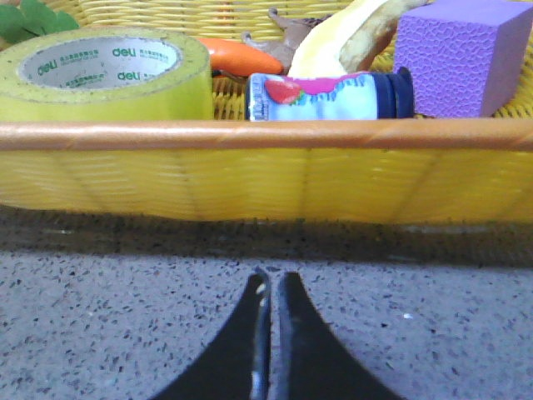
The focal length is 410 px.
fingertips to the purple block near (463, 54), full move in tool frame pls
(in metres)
0.113 m to the right; 0.061 m up; 0.149 m forward

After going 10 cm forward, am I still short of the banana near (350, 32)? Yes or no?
yes

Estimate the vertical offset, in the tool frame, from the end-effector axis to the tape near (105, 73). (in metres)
0.049 m up

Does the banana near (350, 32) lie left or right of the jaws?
right

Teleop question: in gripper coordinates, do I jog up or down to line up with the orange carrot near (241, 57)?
up

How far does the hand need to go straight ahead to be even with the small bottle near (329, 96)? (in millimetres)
102 mm

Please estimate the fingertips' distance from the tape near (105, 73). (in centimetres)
20.6 cm

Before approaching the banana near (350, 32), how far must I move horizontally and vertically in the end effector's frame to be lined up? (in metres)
0.056 m to the right; 0.074 m up

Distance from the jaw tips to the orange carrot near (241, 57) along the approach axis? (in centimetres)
21.0 cm

